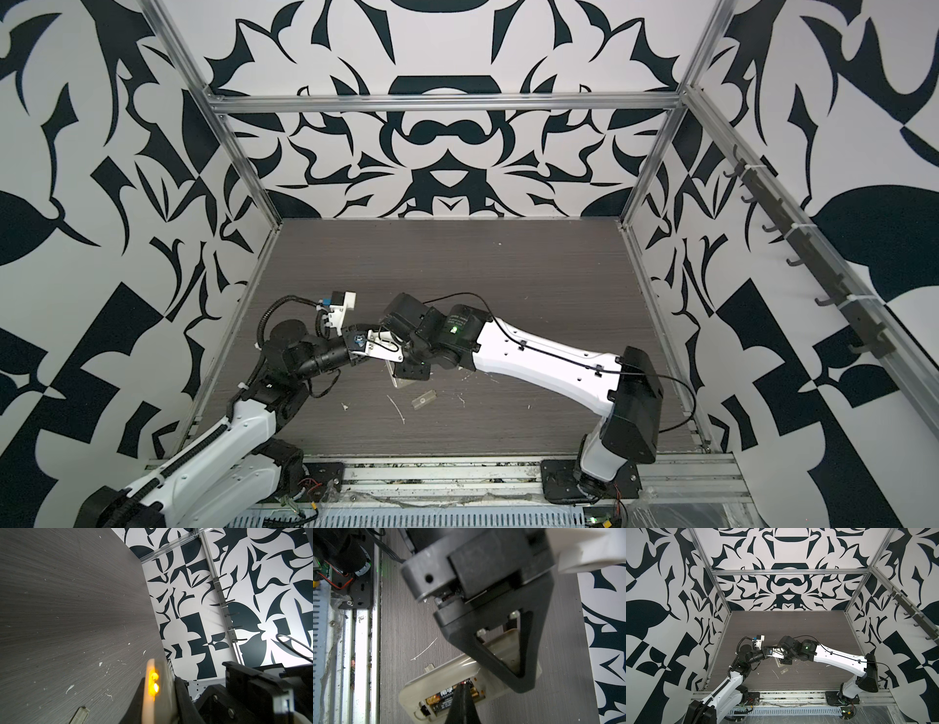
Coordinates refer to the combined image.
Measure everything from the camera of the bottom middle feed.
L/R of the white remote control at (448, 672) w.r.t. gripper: left
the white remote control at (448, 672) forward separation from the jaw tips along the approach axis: 0.7 cm
